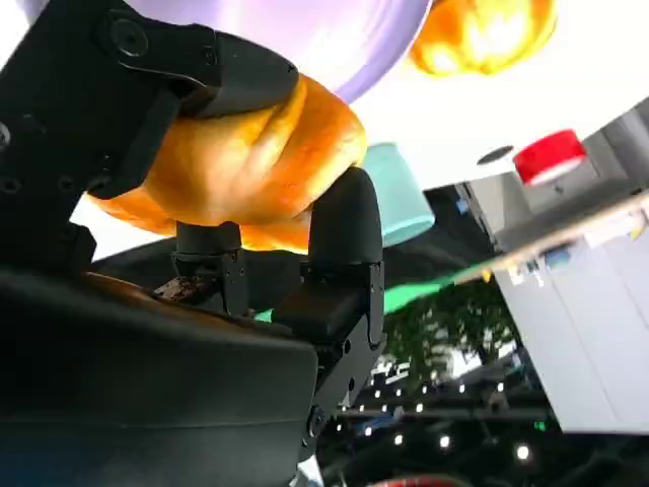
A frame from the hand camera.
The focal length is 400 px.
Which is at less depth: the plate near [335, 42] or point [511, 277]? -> Should be the plate near [335, 42].
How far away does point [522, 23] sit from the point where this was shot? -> Its depth is about 0.233 metres.
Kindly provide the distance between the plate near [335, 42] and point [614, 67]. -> approx 0.365 metres
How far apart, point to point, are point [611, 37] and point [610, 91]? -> 0.163 metres or so.
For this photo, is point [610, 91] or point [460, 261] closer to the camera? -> Point [610, 91] is closest.
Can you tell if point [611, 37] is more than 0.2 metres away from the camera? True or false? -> true
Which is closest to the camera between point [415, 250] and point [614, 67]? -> point [614, 67]
